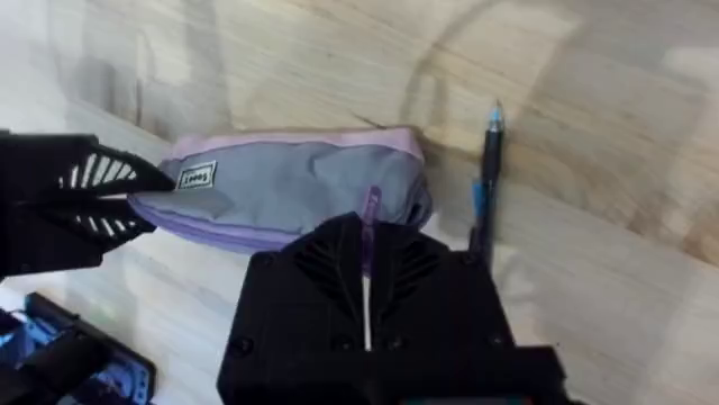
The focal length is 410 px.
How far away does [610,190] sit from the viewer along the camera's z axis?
0.262 meters

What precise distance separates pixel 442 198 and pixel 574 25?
136 millimetres

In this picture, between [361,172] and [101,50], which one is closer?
[361,172]

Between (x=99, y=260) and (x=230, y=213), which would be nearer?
(x=230, y=213)

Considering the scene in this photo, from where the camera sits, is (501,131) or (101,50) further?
(101,50)

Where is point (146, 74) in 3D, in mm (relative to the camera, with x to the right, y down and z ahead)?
(-189, -106, 356)

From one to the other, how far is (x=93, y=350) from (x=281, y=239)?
16.41 inches

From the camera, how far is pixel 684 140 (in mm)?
240

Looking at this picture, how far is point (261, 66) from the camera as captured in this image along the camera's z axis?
0.317m

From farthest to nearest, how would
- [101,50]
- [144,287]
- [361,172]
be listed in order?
[144,287] > [101,50] > [361,172]

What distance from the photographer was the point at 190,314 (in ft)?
1.442

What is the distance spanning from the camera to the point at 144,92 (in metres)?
0.363

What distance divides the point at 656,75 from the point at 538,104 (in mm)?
63

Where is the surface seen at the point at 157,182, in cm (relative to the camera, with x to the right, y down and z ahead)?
(-15.0, -1.0, 29.8)

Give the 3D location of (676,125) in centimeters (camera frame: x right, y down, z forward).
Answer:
(18.2, -4.1, 23.9)

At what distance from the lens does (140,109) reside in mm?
370

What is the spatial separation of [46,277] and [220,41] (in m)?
0.405

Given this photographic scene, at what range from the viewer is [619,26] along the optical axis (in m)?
0.233

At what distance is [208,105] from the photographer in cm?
34.4

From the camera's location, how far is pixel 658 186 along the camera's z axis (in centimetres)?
25.2

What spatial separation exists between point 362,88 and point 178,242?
0.250 meters

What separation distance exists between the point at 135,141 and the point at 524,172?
1.121 ft

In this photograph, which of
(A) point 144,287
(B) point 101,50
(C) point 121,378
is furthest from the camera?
(C) point 121,378
